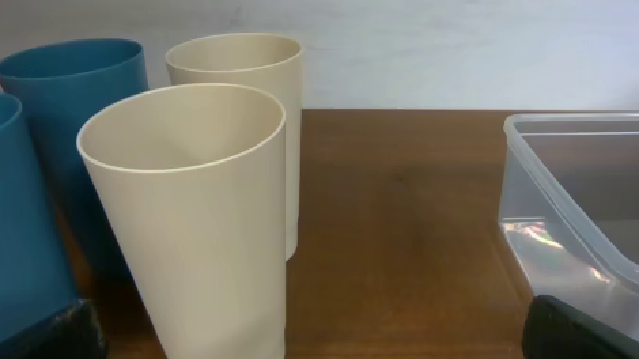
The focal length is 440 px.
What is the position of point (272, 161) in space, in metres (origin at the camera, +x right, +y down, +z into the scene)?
(-0.020, -0.008, 0.184)

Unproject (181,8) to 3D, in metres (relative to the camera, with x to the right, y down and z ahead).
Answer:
(-0.181, -0.224, 0.570)

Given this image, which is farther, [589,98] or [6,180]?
[589,98]

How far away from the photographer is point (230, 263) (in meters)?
0.19

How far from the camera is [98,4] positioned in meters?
0.57

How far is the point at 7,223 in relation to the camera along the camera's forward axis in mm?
206

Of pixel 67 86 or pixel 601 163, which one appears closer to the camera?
pixel 67 86

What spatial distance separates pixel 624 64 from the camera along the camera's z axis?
22.91 inches

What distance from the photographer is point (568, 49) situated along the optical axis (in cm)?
57.5

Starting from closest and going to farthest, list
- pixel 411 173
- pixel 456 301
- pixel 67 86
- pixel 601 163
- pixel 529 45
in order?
pixel 67 86 → pixel 456 301 → pixel 601 163 → pixel 411 173 → pixel 529 45

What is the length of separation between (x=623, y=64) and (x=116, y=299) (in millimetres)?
660

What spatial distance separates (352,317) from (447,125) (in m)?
0.34

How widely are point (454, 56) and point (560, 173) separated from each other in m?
0.27

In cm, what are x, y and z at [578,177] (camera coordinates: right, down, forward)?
(22.3, -0.2, 37.7)

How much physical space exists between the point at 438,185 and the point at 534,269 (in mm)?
145

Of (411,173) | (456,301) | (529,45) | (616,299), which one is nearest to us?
(616,299)

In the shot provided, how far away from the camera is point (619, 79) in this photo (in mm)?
593

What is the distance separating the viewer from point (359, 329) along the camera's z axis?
0.30 metres

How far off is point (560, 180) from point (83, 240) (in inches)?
15.26

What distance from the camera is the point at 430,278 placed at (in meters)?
0.34

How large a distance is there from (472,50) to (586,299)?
40.8 centimetres

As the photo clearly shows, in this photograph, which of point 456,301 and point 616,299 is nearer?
point 616,299

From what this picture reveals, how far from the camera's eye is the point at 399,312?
1.041 ft
